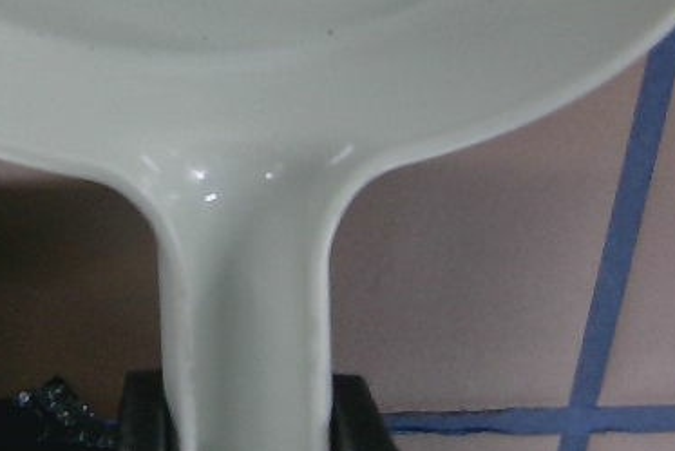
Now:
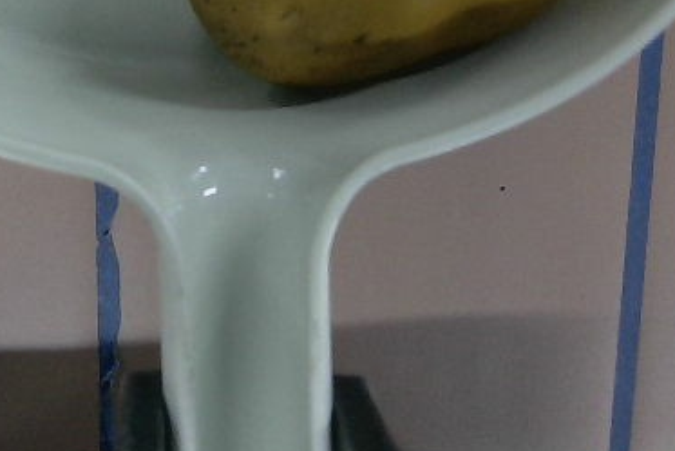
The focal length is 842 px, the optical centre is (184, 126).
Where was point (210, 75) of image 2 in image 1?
out of view
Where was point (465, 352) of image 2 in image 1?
[376, 222]
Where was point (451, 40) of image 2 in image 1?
out of view
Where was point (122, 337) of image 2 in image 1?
out of view
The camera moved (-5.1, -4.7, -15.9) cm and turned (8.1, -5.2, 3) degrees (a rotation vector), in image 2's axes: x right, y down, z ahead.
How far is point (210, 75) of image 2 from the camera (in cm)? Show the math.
Same point in image 1: out of view, so can't triangulate
Depth ≈ 18.8 cm
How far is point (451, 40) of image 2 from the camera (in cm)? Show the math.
Same point in image 1: out of view, so can't triangulate
Depth ≈ 15.4 cm
